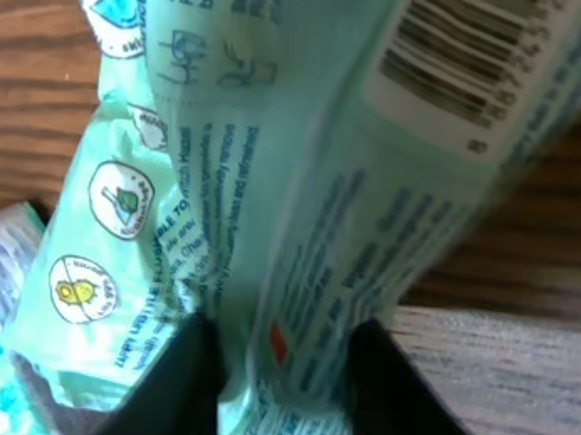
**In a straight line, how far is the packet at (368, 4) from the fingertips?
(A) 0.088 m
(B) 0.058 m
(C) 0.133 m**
(B) 0.058 m

